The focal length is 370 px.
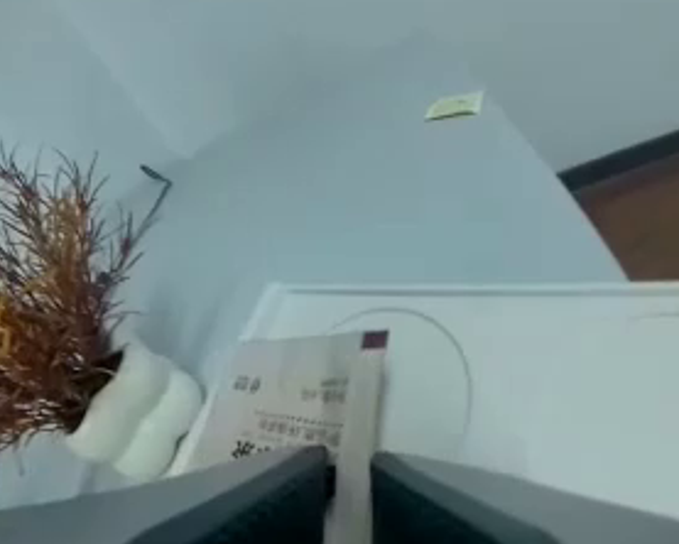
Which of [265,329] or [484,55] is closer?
[265,329]

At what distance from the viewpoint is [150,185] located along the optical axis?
2.791 ft

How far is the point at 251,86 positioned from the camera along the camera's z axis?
0.897 metres

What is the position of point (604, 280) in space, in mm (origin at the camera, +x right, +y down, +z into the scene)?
(146, 5, 177)

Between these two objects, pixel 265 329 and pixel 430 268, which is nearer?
pixel 265 329

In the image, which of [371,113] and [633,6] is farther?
[633,6]

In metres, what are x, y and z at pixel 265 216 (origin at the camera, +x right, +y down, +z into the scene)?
(-0.089, -0.067, 0.439)

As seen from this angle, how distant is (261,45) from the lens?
0.823 metres

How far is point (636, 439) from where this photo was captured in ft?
0.275

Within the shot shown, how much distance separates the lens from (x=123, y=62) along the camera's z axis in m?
0.742

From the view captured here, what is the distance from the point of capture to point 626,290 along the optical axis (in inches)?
4.30

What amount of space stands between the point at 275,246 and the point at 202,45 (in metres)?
0.748

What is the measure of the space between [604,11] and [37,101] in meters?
1.443

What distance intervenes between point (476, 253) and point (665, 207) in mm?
1116

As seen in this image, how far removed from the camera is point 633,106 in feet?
2.817

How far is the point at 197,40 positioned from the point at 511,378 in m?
1.012

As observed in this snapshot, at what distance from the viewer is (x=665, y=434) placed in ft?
0.262
